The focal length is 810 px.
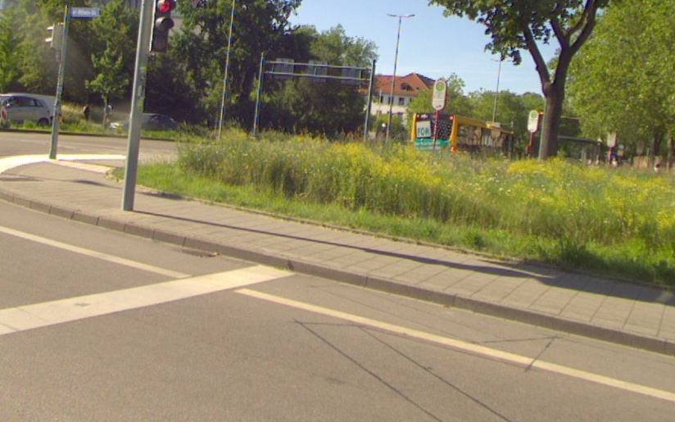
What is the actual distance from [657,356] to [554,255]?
150 inches

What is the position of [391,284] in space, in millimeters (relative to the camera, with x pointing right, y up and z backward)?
(568, -774, -9329)

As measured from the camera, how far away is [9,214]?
10854 millimetres

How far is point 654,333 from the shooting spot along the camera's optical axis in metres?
8.57

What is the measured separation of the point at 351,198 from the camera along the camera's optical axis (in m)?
14.4

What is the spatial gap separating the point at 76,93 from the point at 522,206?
59.8 m

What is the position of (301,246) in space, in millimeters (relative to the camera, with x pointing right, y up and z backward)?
(-498, -444, -10902)

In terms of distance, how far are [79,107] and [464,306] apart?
200ft

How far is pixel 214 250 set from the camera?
10207 mm

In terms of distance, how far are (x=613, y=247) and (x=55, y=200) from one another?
27.9ft

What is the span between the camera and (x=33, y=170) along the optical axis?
16059 millimetres

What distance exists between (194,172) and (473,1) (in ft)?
43.0

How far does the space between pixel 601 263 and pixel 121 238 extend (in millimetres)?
6412

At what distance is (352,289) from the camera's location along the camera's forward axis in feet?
30.1

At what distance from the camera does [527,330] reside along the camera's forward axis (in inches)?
330

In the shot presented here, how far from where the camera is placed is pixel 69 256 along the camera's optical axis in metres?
8.52

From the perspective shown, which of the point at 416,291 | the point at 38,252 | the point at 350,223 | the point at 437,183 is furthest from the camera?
the point at 437,183

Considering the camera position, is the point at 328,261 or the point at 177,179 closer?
the point at 328,261

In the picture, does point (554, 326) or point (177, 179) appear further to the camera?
point (177, 179)

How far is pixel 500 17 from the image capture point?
25.7 metres

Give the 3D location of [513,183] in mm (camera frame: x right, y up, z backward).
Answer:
(3521, 566, -17289)

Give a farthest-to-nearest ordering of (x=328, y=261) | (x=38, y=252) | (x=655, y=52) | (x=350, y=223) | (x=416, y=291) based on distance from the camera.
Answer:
(x=655, y=52)
(x=350, y=223)
(x=328, y=261)
(x=416, y=291)
(x=38, y=252)

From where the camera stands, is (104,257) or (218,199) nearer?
(104,257)
